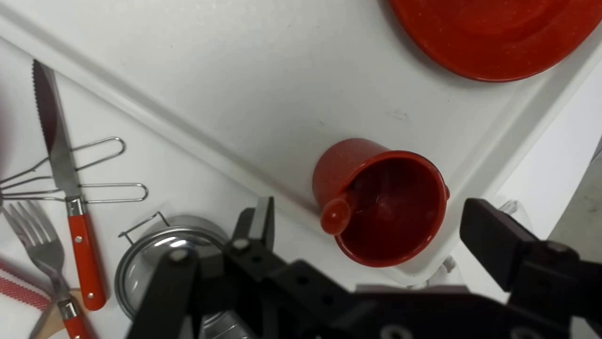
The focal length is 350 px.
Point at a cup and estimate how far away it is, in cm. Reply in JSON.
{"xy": [381, 192], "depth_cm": 32.1}
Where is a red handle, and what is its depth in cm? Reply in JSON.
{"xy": [82, 236], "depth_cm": 27.2}
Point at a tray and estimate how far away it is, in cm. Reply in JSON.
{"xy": [256, 80], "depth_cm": 28.0}
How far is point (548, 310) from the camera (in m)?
0.08
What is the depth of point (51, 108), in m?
0.25
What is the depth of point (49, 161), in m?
0.26
